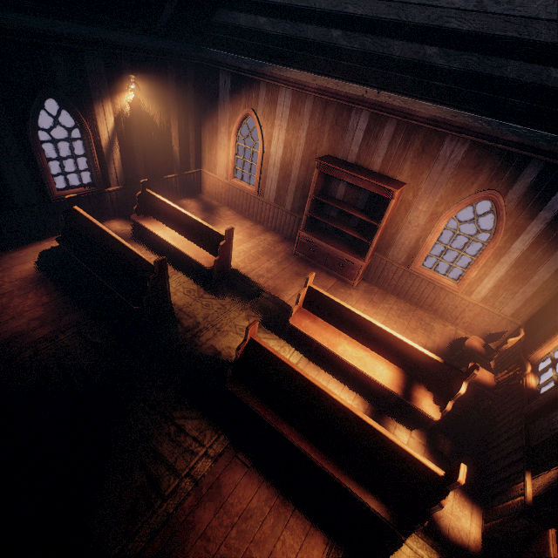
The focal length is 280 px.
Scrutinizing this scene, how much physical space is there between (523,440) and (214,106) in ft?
32.6

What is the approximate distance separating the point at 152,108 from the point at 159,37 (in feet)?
4.92

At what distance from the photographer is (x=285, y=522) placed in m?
3.43

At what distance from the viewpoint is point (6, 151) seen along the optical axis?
543cm

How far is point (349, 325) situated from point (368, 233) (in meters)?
2.90

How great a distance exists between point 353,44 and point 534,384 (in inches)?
273

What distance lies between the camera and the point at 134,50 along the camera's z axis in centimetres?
627

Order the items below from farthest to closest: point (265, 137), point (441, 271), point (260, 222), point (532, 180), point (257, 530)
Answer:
point (441, 271)
point (260, 222)
point (265, 137)
point (532, 180)
point (257, 530)

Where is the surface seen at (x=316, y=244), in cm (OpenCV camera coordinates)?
(101, -92, 741)

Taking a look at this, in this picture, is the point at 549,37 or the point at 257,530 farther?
the point at 549,37

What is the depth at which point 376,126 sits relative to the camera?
592cm

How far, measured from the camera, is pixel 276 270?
7293mm

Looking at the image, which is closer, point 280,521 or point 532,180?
point 280,521

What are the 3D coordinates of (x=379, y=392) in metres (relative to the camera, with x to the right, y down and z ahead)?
(1.82, 2.05, 5.04)

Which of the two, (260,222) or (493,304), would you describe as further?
(260,222)

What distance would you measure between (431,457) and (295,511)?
2303 mm

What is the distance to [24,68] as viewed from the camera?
509 centimetres

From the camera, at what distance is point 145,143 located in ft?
24.7

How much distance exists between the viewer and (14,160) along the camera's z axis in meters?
5.59

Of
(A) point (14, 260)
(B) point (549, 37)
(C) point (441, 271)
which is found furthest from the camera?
(C) point (441, 271)

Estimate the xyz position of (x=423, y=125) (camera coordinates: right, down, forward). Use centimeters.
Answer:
(277, -296, 536)

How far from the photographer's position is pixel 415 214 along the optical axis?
6223 mm

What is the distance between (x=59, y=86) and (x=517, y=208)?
9183 millimetres
